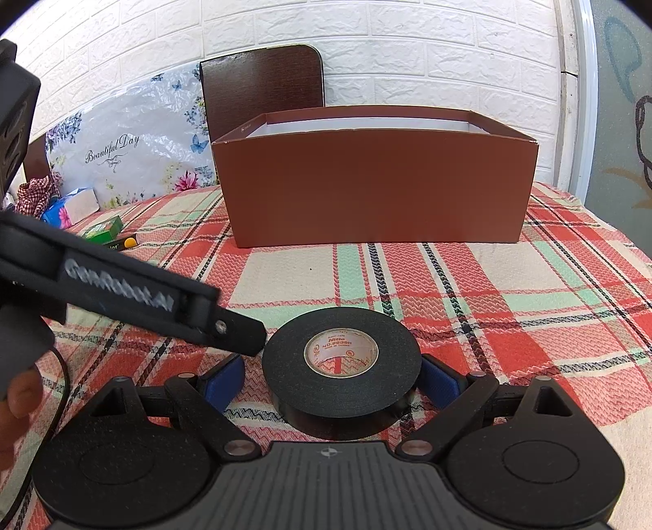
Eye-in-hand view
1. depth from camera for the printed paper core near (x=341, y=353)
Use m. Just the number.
0.137
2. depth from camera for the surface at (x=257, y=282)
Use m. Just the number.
0.229
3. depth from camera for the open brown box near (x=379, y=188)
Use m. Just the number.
0.234
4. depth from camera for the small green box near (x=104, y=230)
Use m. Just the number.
0.325
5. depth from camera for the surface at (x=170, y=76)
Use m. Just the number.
0.388
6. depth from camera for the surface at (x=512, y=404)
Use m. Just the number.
0.078
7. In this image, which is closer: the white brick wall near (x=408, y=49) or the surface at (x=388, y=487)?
surface at (x=388, y=487)
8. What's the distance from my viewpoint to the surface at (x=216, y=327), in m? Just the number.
0.115
